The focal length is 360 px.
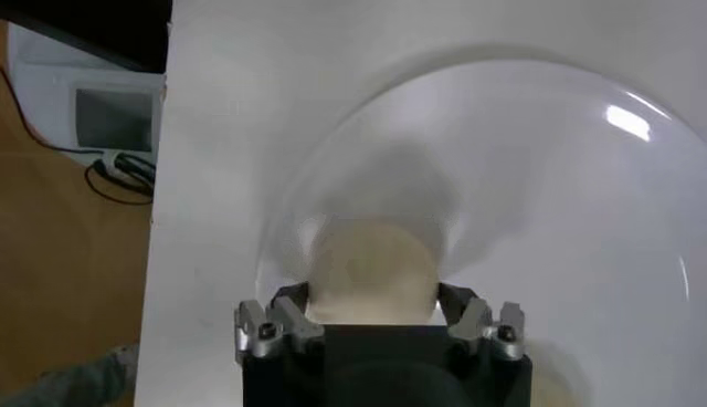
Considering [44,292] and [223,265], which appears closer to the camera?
[223,265]

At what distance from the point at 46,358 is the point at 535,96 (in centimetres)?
131.6

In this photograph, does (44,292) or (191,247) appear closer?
(191,247)

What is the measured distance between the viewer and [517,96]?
234 millimetres

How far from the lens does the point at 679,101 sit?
244mm

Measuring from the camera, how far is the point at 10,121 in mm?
992

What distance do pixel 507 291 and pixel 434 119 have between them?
0.410 ft

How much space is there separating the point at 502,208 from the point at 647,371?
14.5cm

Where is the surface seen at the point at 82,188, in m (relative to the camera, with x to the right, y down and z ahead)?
(-0.758, -0.045, 0.986)

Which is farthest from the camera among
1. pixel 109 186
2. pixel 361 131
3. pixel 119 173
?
pixel 109 186

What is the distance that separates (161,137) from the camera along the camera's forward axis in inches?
10.07

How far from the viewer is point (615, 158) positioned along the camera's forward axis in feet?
0.776

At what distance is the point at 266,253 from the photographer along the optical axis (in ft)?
0.763

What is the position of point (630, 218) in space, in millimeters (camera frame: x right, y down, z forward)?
(183, 9, 240)

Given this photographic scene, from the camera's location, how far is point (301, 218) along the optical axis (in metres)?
0.235

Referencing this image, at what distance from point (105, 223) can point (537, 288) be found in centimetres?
109.9

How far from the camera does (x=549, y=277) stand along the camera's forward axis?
0.243 metres

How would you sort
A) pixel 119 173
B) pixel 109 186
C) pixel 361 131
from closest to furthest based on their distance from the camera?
pixel 361 131
pixel 119 173
pixel 109 186

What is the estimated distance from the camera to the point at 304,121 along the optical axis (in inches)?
9.93

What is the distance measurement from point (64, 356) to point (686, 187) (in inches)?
52.43

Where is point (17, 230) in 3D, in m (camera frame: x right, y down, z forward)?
(-0.939, 0.070, 0.990)

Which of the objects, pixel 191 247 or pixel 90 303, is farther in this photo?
pixel 90 303

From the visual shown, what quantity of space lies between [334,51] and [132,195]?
931 mm
